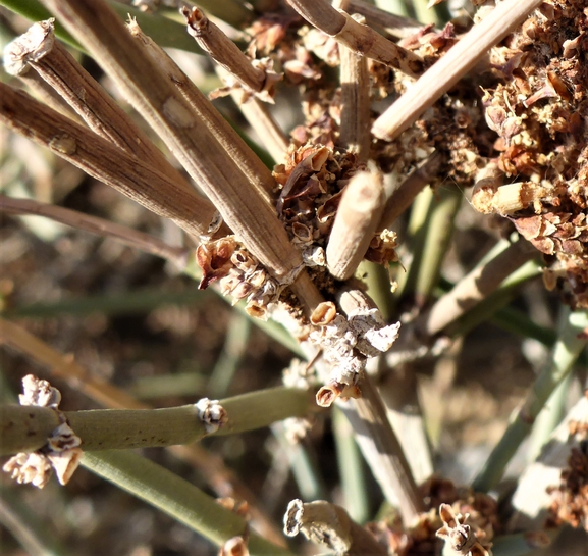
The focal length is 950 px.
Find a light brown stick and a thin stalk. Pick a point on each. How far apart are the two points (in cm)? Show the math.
Light brown stick: at (84, 95), depth ~ 8.4 cm
Thin stalk: at (175, 497), depth ~ 9.8 cm
Offset across the image ~ 3.9 cm
Depth offset = 9.8 - 8.4 = 1.4 cm
Distance = sqrt(offset across the image**2 + depth offset**2) = sqrt(3.9**2 + 1.4**2) = 4.1 cm
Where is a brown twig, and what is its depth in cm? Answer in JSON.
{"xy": [378, 432], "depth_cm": 10.8}
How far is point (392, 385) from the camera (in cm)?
12.8
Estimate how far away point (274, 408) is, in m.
0.11
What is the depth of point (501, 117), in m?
0.09
